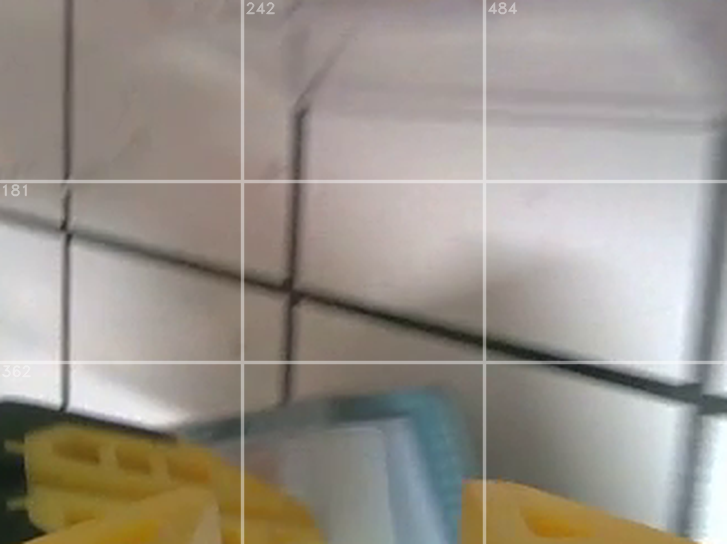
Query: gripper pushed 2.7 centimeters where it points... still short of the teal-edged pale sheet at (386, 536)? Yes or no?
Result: yes
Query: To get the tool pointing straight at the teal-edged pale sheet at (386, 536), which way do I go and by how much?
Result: 1.2 centimeters right, 6.6 centimeters down
